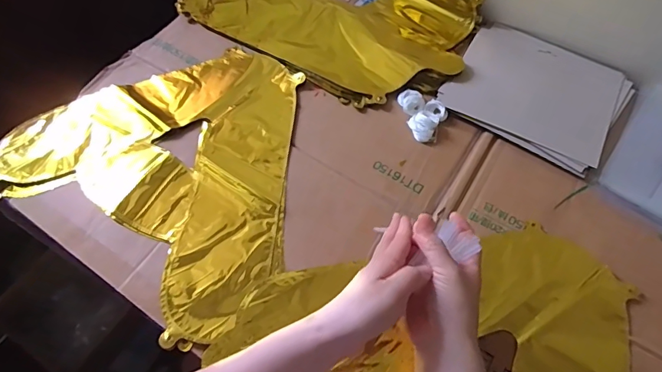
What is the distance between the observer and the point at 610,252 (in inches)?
19.80

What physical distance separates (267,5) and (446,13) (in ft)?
0.876

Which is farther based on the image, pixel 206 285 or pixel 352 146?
pixel 352 146

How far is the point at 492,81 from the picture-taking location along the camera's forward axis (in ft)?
1.978

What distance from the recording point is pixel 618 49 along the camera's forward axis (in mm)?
632

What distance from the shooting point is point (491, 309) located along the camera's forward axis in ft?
1.515

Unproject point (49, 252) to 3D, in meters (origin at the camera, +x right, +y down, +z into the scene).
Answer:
(-0.621, 0.147, 0.948)

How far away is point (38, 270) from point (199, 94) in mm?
677

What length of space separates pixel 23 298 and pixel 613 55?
3.961ft

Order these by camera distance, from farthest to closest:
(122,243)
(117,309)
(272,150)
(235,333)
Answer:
(117,309), (272,150), (122,243), (235,333)

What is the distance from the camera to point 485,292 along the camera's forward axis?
46.9cm

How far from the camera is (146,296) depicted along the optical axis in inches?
18.04

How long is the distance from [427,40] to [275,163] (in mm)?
285

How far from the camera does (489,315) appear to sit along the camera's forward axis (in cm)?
46.0

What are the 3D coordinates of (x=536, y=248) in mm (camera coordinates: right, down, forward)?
(219, 67, 492)

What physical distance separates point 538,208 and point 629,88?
0.228 metres

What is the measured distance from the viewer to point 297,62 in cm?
60.3

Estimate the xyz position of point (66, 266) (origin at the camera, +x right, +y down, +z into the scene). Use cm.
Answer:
(-61.0, 18.5, 99.6)

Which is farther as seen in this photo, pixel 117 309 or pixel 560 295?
pixel 117 309

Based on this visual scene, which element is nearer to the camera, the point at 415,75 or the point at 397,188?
the point at 397,188

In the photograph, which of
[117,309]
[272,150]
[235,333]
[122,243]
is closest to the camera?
[235,333]

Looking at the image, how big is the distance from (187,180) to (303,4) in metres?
0.327

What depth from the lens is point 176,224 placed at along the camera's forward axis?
1.621ft
